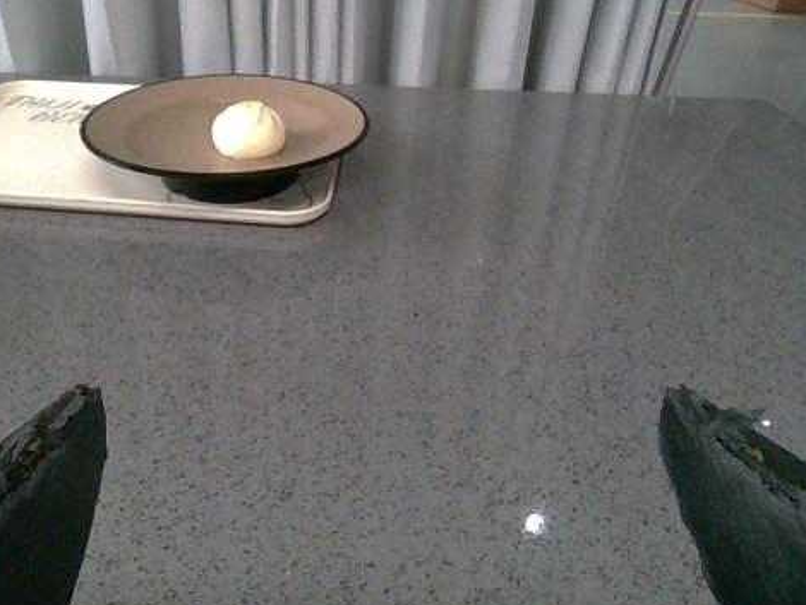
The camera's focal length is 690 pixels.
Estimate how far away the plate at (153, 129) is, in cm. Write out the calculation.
Actual size: about 20.9 cm
Edge pixels: (83, 138), (360, 138)
Apparent size = 360 - 83 = 277 px
Depth = focal length * actual size / apparent size = 690 * 20.9 / 277 = 52.1 cm
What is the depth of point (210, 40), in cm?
77.1
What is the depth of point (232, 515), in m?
0.276
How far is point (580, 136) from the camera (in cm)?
65.7
